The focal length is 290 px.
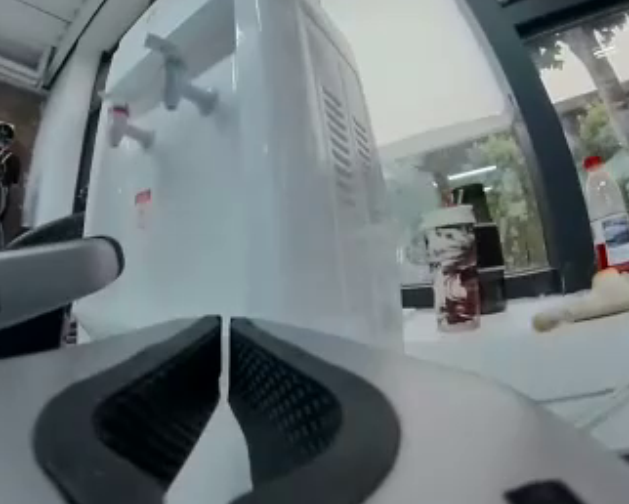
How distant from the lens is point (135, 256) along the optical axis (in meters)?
0.271

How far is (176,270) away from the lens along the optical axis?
239 millimetres

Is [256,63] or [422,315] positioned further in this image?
[422,315]

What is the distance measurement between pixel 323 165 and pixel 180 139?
0.148 m

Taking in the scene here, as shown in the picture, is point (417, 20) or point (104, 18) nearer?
point (417, 20)

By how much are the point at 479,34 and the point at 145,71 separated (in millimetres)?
829

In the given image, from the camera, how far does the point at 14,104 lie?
1.760 meters

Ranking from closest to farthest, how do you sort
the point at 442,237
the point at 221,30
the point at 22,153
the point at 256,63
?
the point at 256,63 → the point at 221,30 → the point at 442,237 → the point at 22,153

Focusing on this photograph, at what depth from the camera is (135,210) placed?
0.282 metres

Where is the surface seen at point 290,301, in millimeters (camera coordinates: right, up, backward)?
(-13, -28, -172)

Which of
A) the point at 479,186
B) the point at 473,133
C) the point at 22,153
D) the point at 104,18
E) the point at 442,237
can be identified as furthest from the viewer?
the point at 22,153

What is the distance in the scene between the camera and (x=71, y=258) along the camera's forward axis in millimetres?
99

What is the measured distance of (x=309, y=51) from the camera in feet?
0.771

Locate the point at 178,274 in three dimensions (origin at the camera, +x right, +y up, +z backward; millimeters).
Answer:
(-113, -23, -237)

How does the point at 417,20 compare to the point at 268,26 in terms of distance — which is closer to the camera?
the point at 268,26

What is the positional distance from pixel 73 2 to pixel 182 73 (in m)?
2.943

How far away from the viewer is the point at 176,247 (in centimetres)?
24.1

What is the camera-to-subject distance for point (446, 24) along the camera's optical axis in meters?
0.690

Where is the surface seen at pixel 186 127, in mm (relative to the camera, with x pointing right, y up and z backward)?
(-123, 120, -252)

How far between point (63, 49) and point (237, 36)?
320.4 centimetres

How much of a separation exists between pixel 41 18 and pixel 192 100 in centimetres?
321.0

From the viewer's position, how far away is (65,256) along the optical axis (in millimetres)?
97

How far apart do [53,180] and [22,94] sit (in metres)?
1.583
